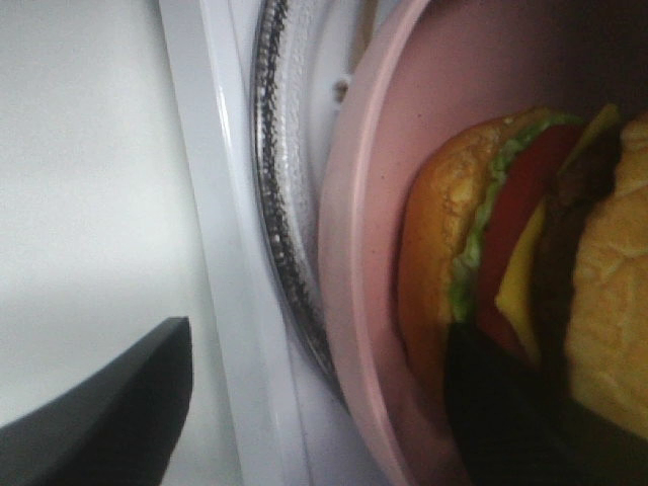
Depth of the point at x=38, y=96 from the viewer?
approx. 150 mm
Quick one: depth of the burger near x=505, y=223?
approx. 124 mm
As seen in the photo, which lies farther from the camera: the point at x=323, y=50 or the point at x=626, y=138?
the point at x=323, y=50
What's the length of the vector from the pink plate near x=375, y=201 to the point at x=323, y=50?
approx. 47 mm
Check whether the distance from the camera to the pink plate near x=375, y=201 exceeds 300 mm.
no
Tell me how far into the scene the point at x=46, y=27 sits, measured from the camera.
approx. 152 mm
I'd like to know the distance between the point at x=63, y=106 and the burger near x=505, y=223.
approx. 131 mm
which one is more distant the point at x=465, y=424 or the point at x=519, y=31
the point at x=519, y=31
